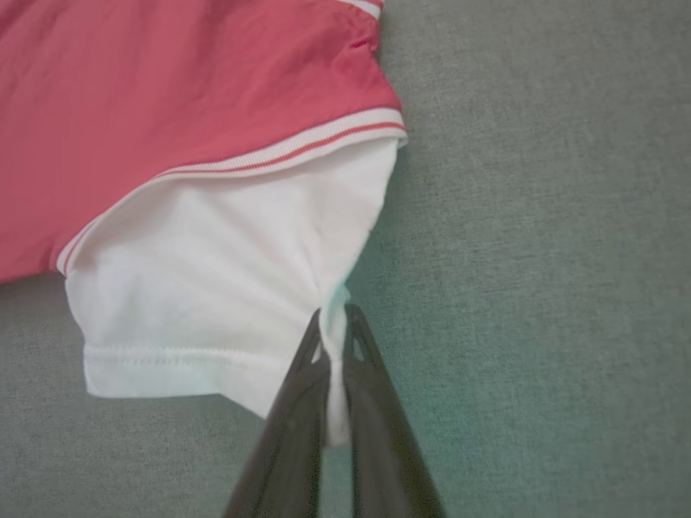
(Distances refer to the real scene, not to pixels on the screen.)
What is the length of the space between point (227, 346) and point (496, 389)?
104mm

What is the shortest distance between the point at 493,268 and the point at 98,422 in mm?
191

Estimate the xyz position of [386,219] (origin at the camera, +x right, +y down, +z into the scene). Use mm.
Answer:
(18, -17, 155)

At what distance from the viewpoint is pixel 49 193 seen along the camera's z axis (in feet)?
0.601

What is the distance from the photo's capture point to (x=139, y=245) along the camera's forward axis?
0.474ft

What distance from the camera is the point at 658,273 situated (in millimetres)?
135

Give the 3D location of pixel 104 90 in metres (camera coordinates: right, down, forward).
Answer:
(-0.133, -0.093, 0.194)

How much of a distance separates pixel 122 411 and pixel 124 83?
0.171m

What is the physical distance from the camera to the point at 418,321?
0.144 meters

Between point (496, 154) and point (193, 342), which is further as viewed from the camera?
point (496, 154)

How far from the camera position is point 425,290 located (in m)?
0.146

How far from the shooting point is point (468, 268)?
14.6cm

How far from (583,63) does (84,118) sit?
0.250 meters

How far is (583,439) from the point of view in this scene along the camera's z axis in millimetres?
127

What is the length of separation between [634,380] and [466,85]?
0.455 ft

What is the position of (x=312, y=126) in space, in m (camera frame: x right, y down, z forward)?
(-0.014, -0.057, 0.156)

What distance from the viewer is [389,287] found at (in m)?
0.148

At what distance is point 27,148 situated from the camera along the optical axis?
196 millimetres

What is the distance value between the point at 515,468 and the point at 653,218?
0.364 ft

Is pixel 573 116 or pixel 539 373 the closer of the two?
pixel 539 373
